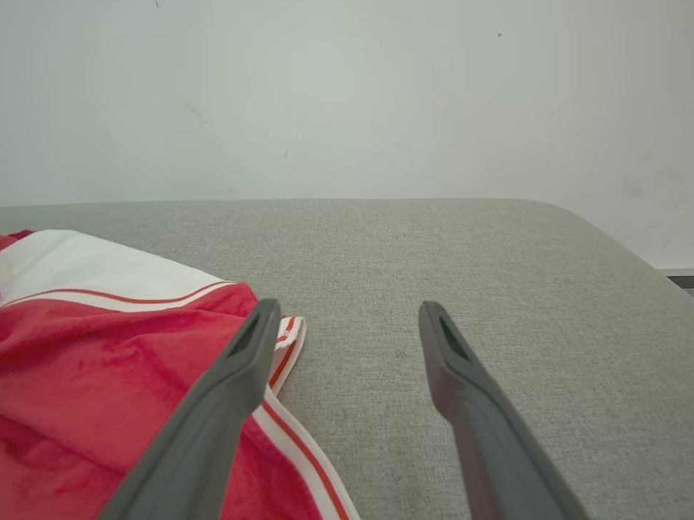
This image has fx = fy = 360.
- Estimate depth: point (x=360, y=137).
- 26.4 in from the camera.
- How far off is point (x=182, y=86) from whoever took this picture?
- It's about 24.2 in away.
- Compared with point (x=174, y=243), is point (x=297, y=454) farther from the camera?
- No
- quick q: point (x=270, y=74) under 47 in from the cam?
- Yes
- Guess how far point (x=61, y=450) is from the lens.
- That's 6.6 in.
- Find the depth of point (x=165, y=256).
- Maybe 12.0 in.
